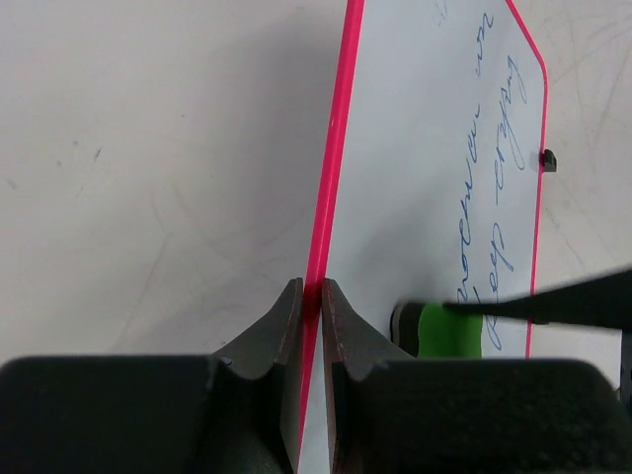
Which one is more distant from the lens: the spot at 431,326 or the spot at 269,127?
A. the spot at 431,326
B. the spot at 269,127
B
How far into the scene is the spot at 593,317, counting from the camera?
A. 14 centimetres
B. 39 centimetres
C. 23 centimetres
A
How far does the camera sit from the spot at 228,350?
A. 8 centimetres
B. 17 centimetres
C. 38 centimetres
A
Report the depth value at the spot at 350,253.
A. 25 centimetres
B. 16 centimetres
B
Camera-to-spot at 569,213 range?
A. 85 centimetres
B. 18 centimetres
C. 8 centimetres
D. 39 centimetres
D
